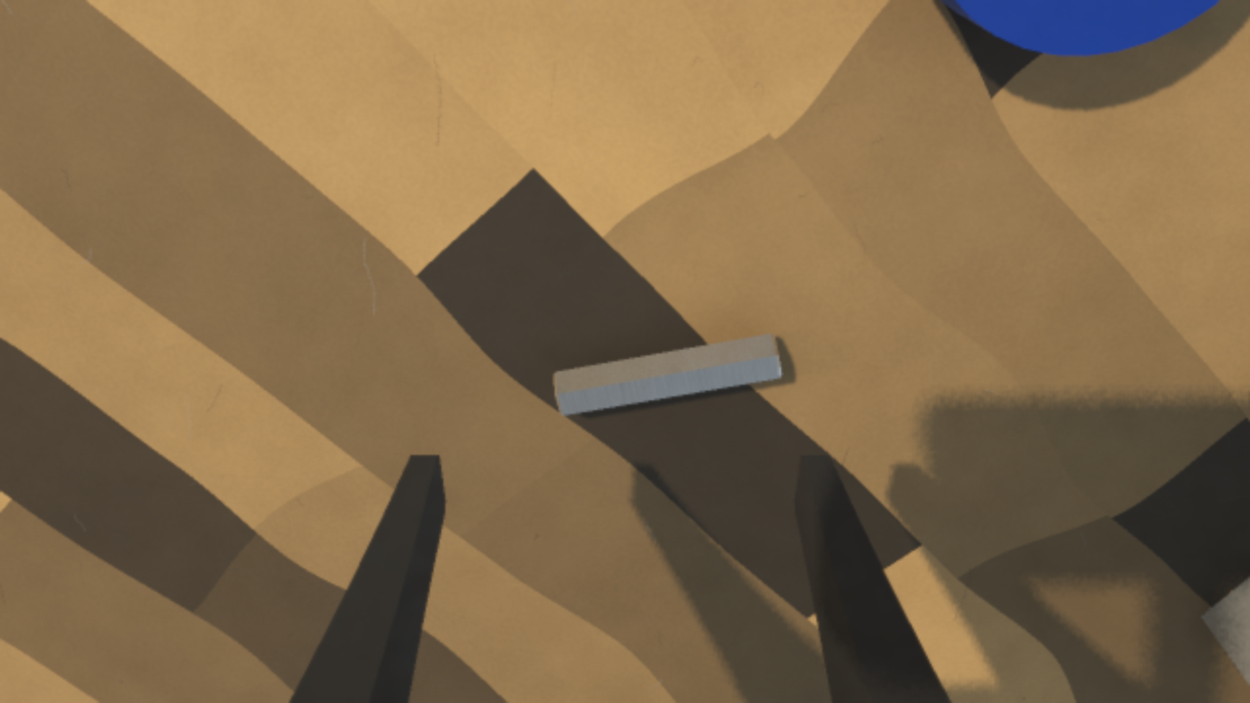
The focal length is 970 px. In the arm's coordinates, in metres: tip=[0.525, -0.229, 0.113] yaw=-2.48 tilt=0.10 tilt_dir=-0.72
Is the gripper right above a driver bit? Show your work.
Driver bit: at (666, 373)
Spot straight below the gripper: (625, 304)
Error right in the picture ≈ 0.008 m
Error up in the picture ≈ -0.010 m
Picture right, in the arm's axes = (cos(yaw), sin(yaw)) = (cos(-2.48), sin(-2.48)) = (-0.789, -0.614)
Picture up, in the arm's axes = (-sin(yaw), cos(yaw)) = (0.614, -0.789)
Move = error right * picture right + error up * picture up = 0.008 * (-0.789, -0.614) + (-0.010) * (0.614, -0.789) = (-0.012, 0.003) m
New position = tip + move = (0.525, -0.229) + (-0.012, 0.003) = (0.513, -0.226) m
Distance to move = sqrt((-0.012)^2 + 0.003^2) = 0.012 m
Lined up (within 0.02 m)? 0.012 < 0.02, so yes
